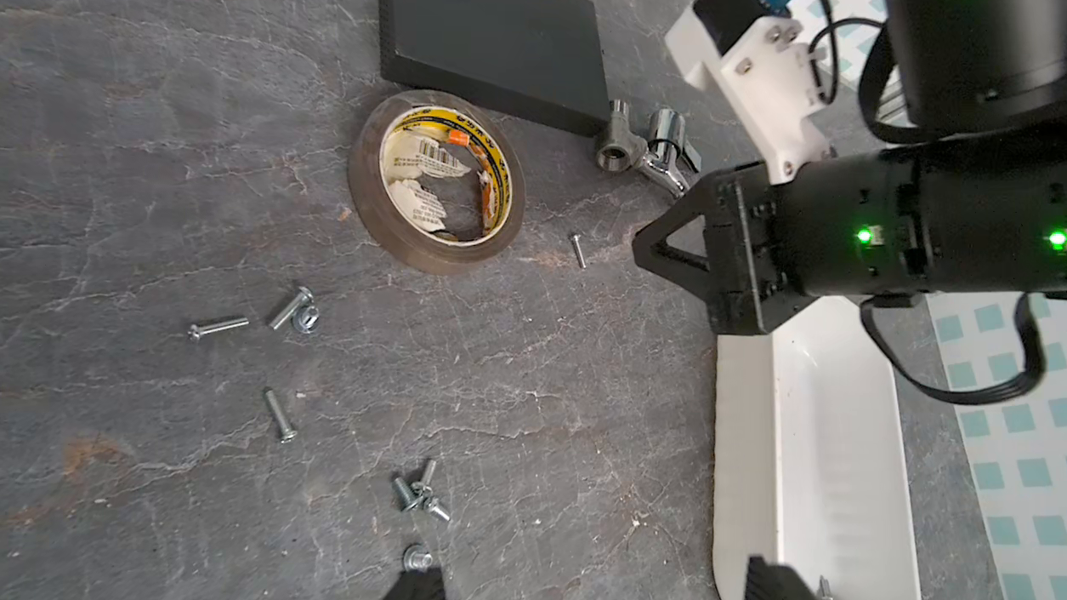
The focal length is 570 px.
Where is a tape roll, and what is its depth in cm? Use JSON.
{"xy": [423, 124], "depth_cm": 33.1}
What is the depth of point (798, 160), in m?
0.250
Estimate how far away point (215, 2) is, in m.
0.290
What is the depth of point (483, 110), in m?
0.374
